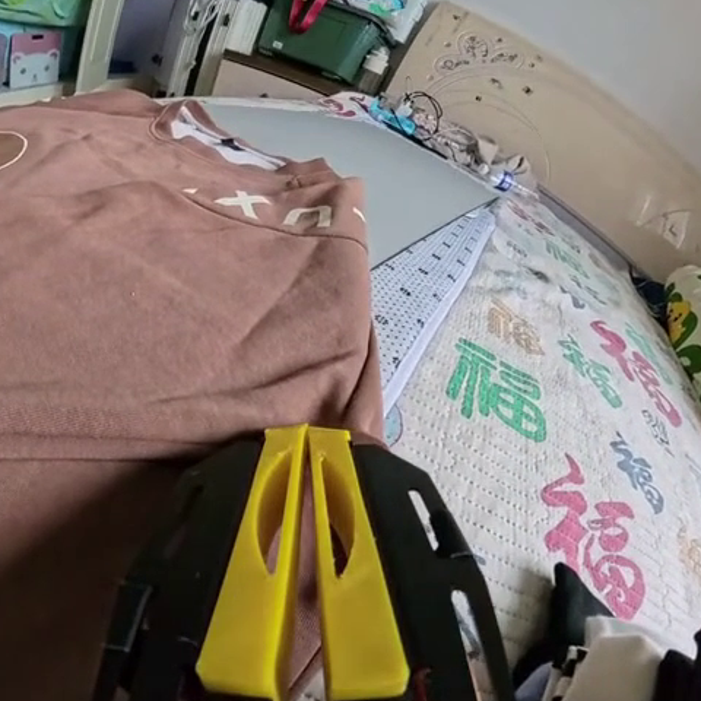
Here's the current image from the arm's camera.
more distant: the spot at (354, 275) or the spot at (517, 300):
The spot at (517, 300)
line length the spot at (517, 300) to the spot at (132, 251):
44.9 cm
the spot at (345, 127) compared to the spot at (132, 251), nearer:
The spot at (132, 251)
